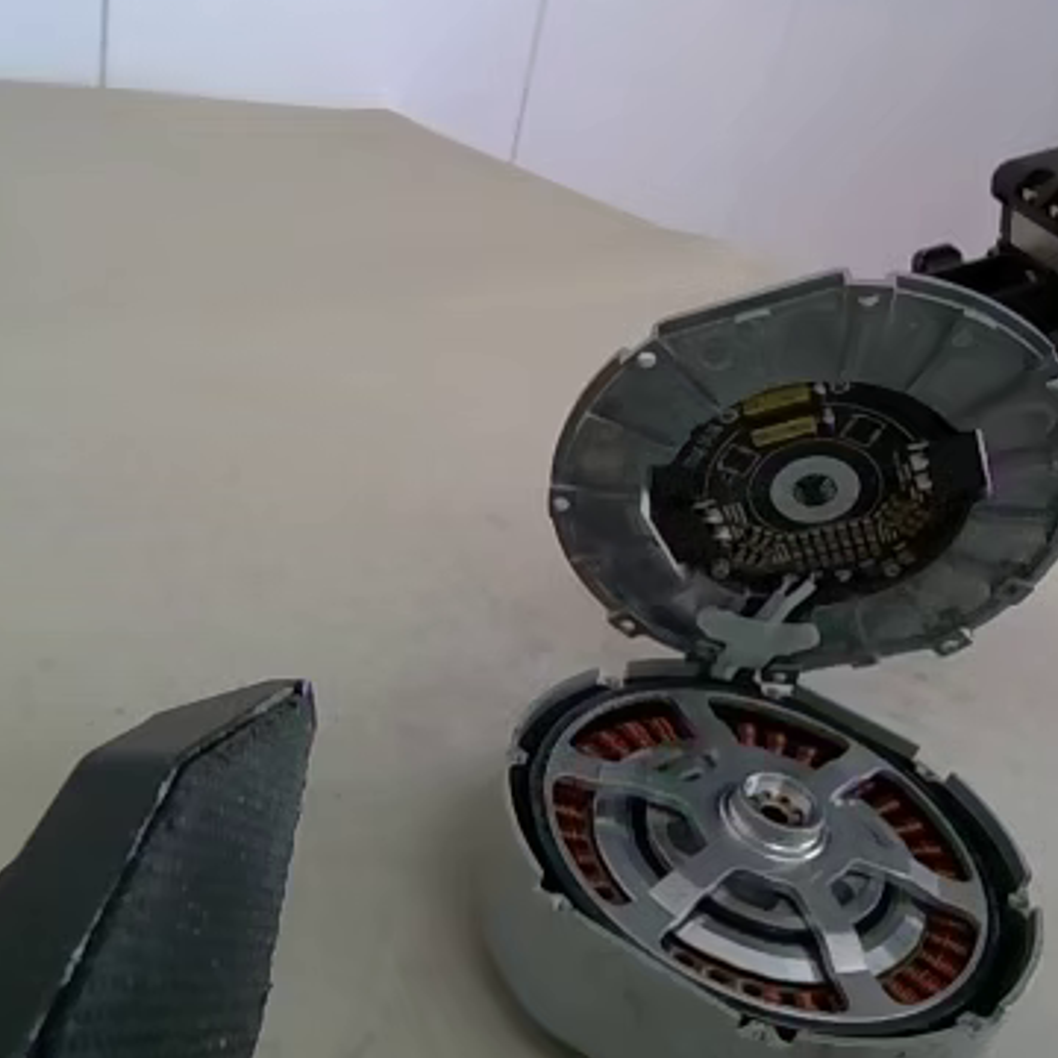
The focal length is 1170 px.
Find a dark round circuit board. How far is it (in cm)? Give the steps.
Position in the image: (847, 486)
Edges: (650, 483), (976, 500)
Span in the image = sqrt((976 - 650)**2 + (500 - 483)**2) = 326 px
Real span ~ 5.0 cm
Depth = focal length * real span / span in the image = 1170 * 5.0 / 326 = 17.9 cm
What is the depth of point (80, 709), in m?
0.22
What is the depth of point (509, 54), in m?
0.83
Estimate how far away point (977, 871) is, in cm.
19.4
